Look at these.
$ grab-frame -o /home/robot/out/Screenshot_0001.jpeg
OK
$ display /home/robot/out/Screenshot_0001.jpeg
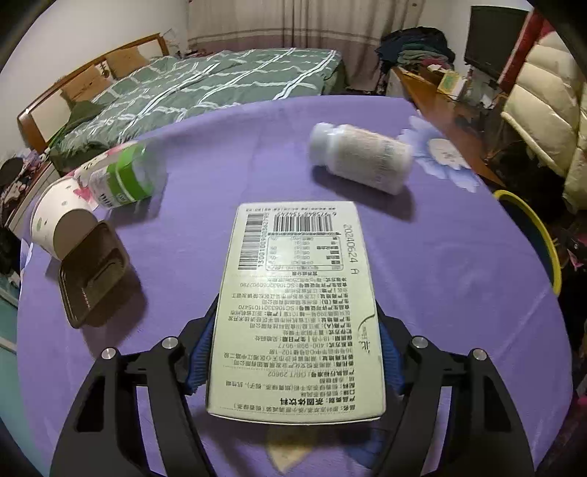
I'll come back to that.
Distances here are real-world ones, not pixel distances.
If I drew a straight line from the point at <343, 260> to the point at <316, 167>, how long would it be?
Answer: 12.3 centimetres
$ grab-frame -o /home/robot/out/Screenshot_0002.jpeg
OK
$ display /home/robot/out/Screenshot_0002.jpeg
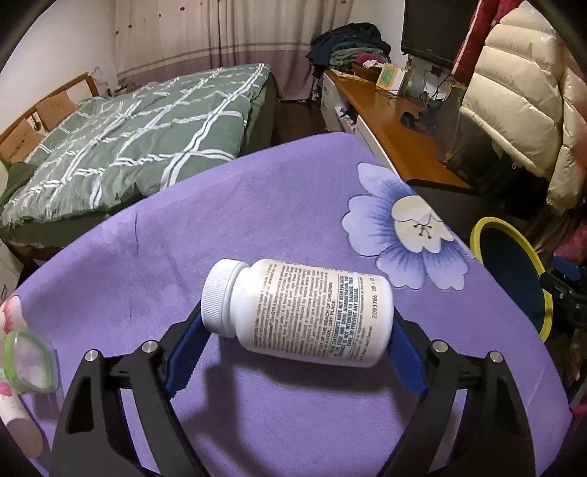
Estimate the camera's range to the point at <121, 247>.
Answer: 13.3 centimetres
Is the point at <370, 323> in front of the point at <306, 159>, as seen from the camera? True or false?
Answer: true
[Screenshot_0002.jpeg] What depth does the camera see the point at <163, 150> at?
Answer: 53.8 centimetres
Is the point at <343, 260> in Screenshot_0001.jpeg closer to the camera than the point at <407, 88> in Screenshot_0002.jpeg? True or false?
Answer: true
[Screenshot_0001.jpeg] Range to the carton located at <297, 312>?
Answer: 9.3 centimetres
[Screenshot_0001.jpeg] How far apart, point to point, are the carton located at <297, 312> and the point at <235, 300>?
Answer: 2.9 centimetres
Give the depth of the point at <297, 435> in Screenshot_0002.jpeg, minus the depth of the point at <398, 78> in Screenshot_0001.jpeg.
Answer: -109.3 centimetres
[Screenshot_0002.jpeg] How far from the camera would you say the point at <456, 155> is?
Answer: 53.1 centimetres
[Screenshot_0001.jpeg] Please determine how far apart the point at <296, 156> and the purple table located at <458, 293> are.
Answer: 19.0 centimetres
